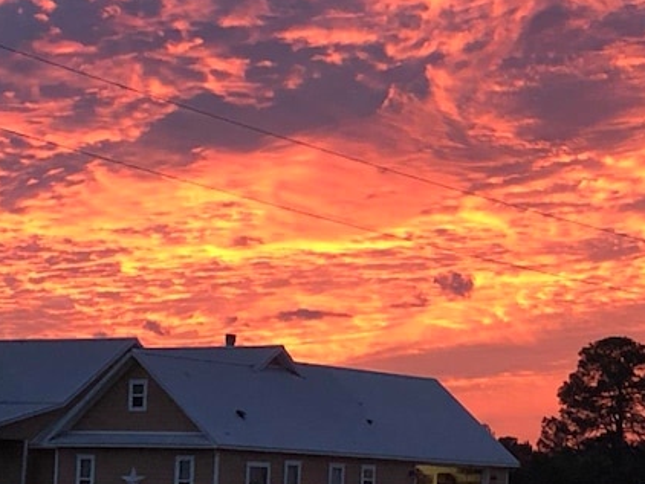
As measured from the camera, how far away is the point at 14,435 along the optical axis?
2287 inches

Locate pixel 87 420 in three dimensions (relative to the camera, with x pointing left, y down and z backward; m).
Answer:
(8.66, 6.60, -56.96)

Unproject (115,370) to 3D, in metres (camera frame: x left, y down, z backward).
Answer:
(7.60, 4.72, -56.65)

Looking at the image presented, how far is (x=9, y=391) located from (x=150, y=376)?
10.5 m

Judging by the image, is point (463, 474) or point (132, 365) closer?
point (132, 365)

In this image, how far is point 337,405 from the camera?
62.9 meters

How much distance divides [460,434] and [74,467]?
18.6 meters

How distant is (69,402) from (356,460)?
11.3 meters

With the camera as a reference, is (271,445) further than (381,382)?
No

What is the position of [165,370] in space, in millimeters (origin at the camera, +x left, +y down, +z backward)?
(5758, 4723, -56668)

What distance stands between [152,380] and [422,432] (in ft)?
46.7

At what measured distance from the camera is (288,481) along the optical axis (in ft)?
186

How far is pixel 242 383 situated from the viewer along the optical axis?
5983 cm

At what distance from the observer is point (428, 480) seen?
220ft

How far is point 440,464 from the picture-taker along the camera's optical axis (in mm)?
63696

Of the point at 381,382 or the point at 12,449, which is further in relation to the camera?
the point at 381,382

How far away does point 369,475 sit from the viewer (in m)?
60.3

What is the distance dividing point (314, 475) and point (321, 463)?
2.20 feet

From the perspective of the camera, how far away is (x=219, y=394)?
5747 cm

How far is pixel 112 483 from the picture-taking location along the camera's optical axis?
55445 millimetres

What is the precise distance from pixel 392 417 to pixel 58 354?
14.5 meters
